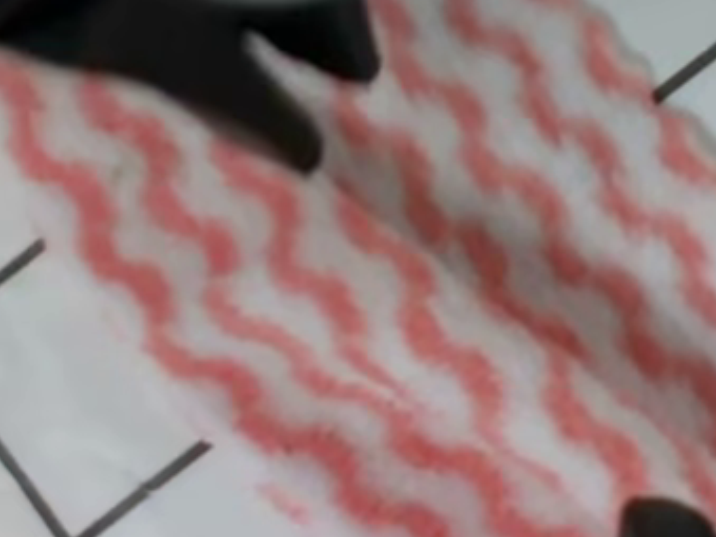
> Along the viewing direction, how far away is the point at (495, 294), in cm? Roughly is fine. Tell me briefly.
23 centimeters, roughly.
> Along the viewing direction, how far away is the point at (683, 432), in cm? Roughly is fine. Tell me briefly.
23 centimeters, roughly.
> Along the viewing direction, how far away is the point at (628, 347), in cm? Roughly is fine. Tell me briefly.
23 centimeters, roughly.
